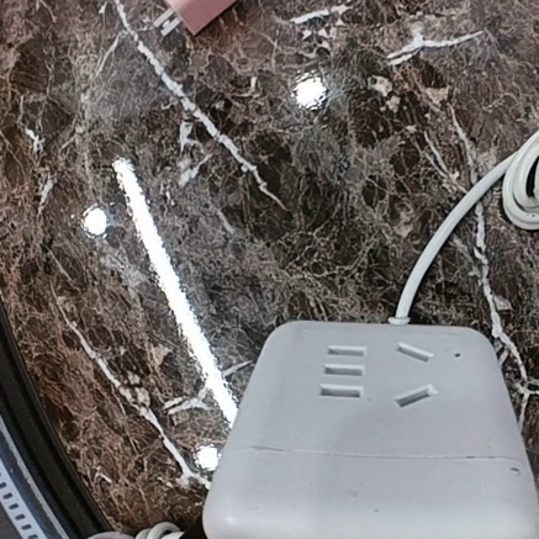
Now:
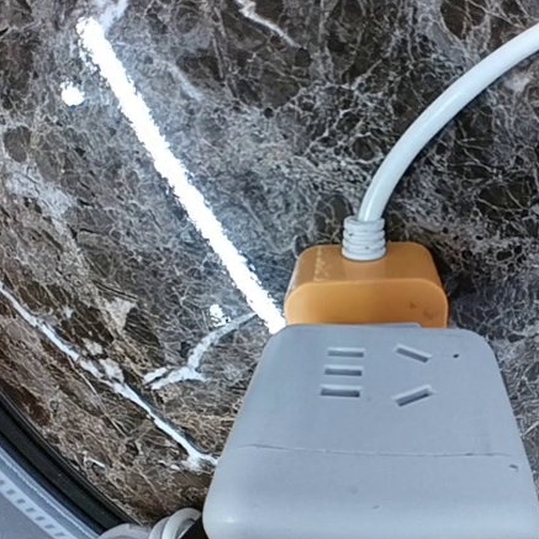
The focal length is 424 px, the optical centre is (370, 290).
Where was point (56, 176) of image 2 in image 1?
[137, 261]
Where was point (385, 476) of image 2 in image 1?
moved
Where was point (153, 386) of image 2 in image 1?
[169, 411]
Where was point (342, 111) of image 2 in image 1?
[307, 246]
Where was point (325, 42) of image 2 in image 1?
[300, 208]
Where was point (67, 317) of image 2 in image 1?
[120, 354]
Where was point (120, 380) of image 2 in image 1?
[146, 405]
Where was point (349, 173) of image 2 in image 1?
[309, 281]
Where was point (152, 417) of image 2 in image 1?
[162, 437]
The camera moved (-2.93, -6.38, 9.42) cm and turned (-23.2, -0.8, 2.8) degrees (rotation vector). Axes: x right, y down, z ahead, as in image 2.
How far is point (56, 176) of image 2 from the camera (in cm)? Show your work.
Match in image 1: (137, 261)
Lens distortion: too large to triangulate
Estimated depth ≈ 13.1 cm
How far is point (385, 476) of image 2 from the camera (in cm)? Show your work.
Match in image 1: it moved, so can't triangulate
Estimated depth ≈ 6.2 cm
